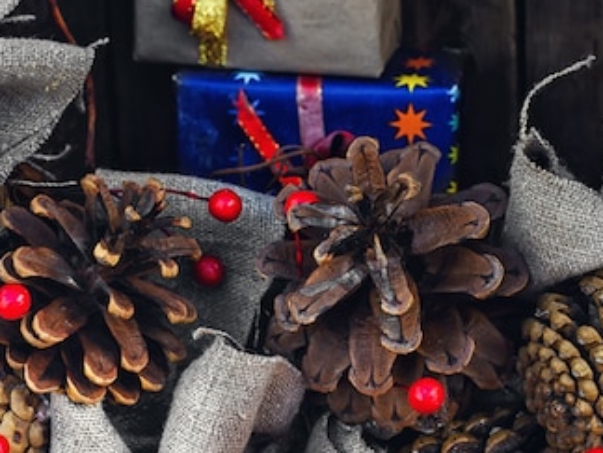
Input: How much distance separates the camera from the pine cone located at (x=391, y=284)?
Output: 71.4 centimetres
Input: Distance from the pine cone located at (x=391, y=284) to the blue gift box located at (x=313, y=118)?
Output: 10.2 centimetres
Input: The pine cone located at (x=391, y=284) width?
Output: 7.9 centimetres
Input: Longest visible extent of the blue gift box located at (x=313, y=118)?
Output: 9.7 centimetres
